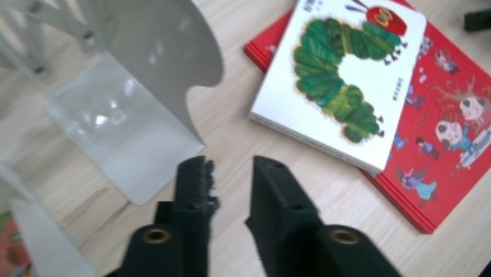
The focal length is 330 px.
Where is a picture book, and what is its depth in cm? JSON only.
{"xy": [333, 90], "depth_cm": 30.1}
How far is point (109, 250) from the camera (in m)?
0.282
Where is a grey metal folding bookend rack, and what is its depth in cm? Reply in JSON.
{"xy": [133, 21], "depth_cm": 21.5}
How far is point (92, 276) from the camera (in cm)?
27.5
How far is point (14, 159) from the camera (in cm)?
29.5
